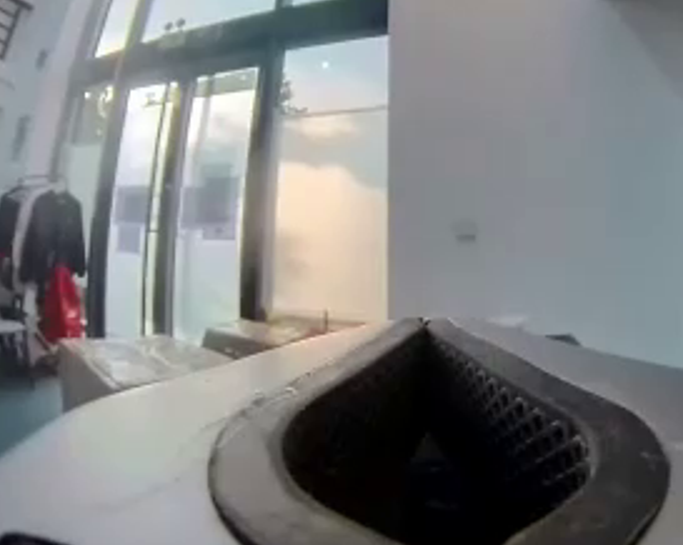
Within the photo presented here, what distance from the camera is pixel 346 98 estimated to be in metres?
2.171

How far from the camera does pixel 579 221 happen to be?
1.454m

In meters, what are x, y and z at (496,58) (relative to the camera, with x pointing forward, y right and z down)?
(1.487, 0.728, -0.981)

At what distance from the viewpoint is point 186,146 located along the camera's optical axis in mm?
2680

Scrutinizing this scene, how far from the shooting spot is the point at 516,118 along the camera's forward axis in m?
1.493

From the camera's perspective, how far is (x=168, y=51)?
8.604 ft

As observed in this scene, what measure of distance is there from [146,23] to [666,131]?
4108mm

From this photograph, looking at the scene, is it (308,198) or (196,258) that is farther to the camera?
(196,258)

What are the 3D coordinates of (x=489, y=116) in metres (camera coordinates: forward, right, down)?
(1.541, 0.673, -0.689)

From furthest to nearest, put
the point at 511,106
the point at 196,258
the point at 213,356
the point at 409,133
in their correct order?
the point at 196,258 > the point at 409,133 > the point at 511,106 > the point at 213,356

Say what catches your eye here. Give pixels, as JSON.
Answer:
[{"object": "glass doors", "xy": [231, 123]}]

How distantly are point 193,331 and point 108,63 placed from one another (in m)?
2.520

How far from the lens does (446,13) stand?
155.2 centimetres

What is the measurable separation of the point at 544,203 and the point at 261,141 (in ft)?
5.729

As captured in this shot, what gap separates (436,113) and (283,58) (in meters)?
1.324

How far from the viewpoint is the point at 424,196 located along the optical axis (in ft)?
5.585

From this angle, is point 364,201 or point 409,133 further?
point 364,201

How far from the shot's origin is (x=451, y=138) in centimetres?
162.2
